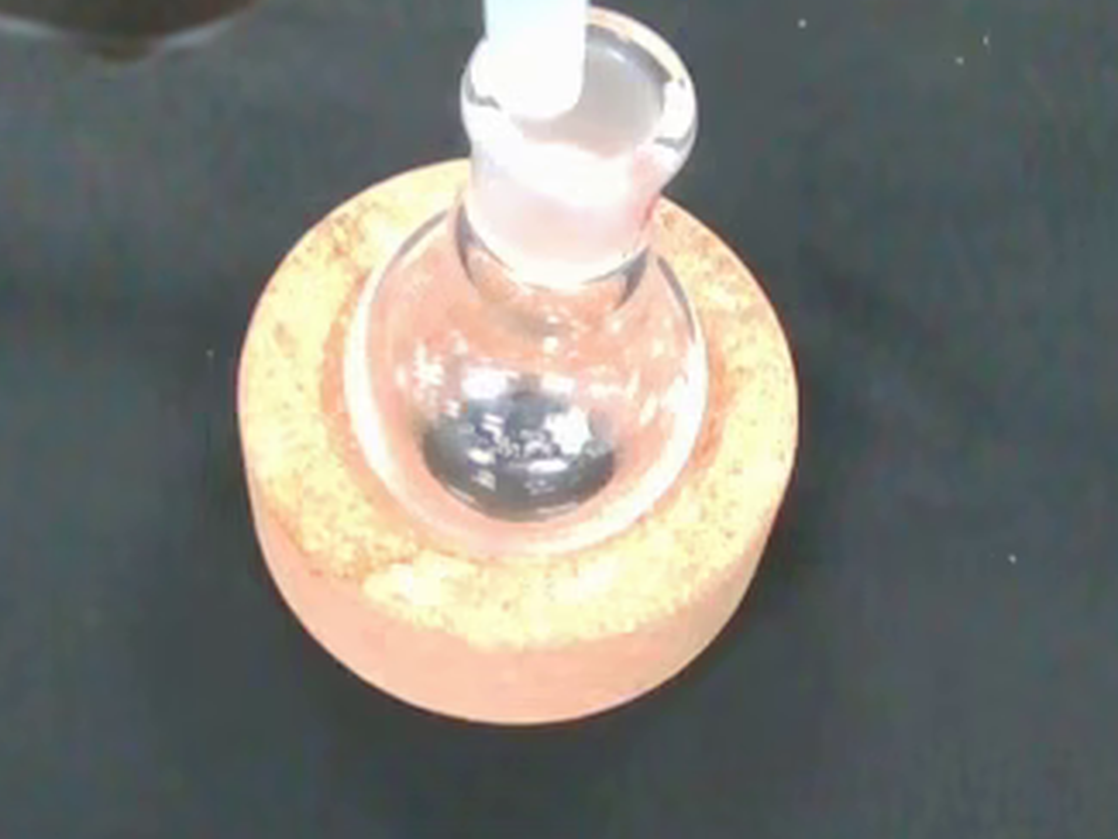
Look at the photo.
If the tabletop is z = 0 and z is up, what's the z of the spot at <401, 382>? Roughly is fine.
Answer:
4 cm
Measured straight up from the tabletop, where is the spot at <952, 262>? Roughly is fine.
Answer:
0 cm
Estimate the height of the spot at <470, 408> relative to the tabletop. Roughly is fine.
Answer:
4 cm
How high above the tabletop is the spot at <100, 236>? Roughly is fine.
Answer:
0 cm
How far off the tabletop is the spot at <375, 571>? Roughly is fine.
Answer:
3 cm
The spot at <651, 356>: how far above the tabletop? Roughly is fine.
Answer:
4 cm
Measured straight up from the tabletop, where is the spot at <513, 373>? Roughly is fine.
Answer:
5 cm
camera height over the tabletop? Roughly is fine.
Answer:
29 cm
